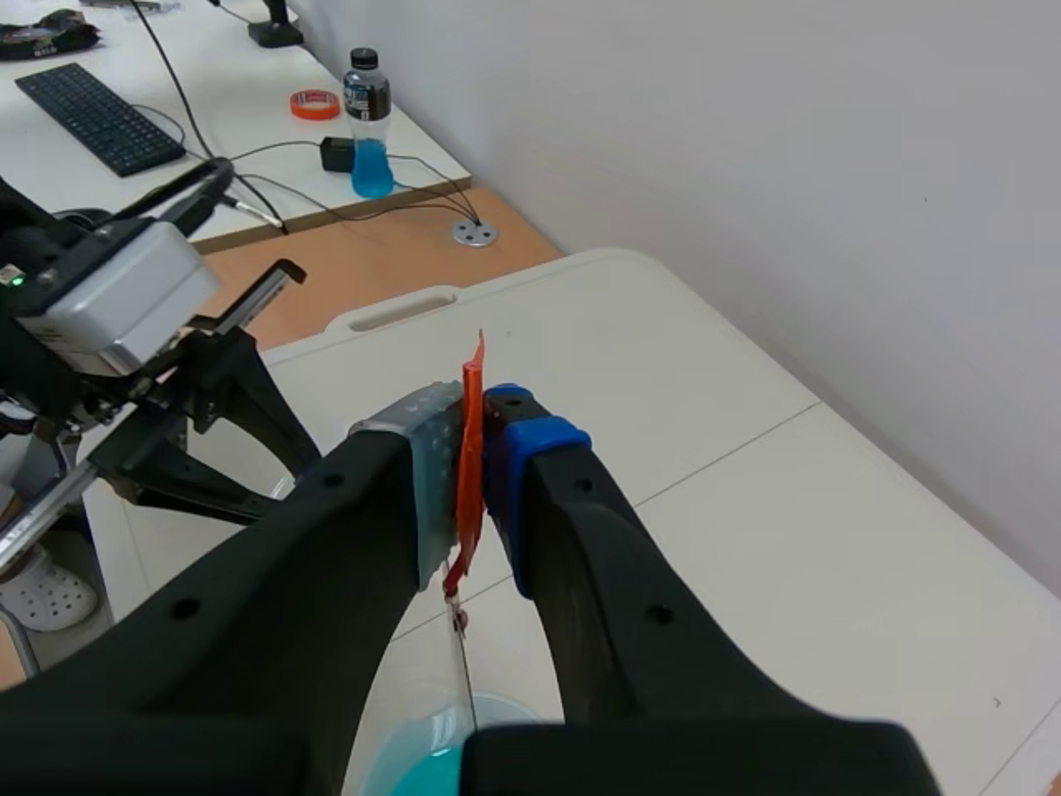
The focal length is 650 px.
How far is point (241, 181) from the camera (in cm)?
102.2
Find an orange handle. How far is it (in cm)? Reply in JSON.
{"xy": [473, 456], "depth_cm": 12.0}
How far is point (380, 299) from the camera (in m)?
0.927
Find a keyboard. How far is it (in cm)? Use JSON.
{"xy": [101, 111], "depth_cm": 113.1}
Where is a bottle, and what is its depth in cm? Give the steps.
Location: (370, 126)
Opposite edges: (363, 48), (375, 198)
Apparent span = √((375 - 363)² + (198 - 48)²) = 150 px
Actual span ≈ 22.9 cm
Distance = focal length · actual span / apparent span = 650 · 22.9 / 150 = 99.2 cm
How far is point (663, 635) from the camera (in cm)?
6.4
